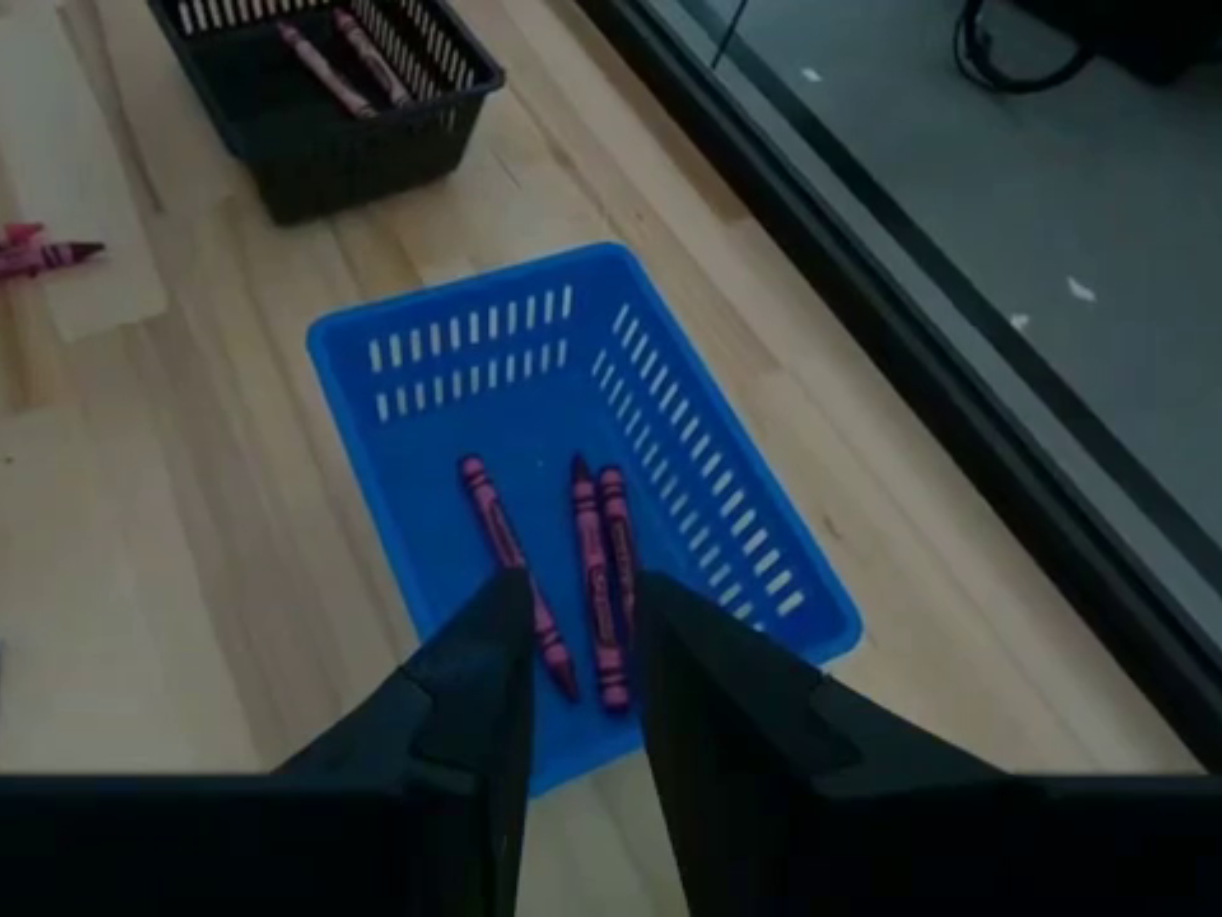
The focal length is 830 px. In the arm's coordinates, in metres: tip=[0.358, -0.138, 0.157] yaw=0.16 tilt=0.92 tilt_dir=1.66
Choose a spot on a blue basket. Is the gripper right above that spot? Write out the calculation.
Blue basket: pixel (711, 436)
Spot straight below the gripper: (500, 815)
Error right in the image ~ 0.061 m
Error up in the image ~ 0.104 m
Image right, in the arm's axes = (cos(yaw), sin(yaw)) = (cos(0.16), sin(0.16)) = (0.987, 0.159)
Image up, in the arm's axes = (-sin(yaw), cos(yaw)) = (-0.159, 0.987)
Move = error right * image right + error up * image up = 0.061 * (0.987, 0.159) + 0.104 * (-0.159, 0.987) = (0.044, 0.112) m
Target = tip + move = (0.358, -0.138) + (0.044, 0.112) = (0.402, -0.026) m
Length of the move = sqrt(0.044**2 + 0.112**2) = 0.120 m
Lined up (within 0.02 m)? 0.120 >= 0.02, so no
